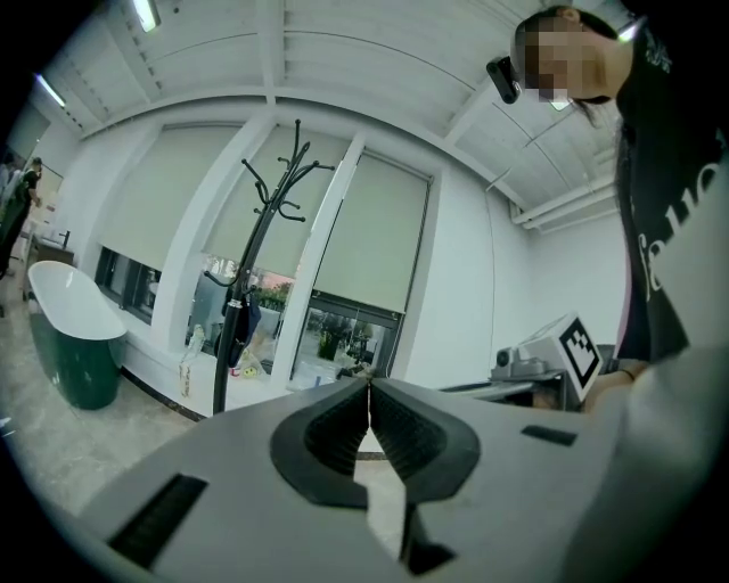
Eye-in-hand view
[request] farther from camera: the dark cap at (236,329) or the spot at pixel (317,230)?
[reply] spot at pixel (317,230)
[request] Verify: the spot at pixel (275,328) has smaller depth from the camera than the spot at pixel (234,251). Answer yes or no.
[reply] No.
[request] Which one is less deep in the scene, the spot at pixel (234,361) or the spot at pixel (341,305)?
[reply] spot at pixel (234,361)
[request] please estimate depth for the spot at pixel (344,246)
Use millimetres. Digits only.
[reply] 1287
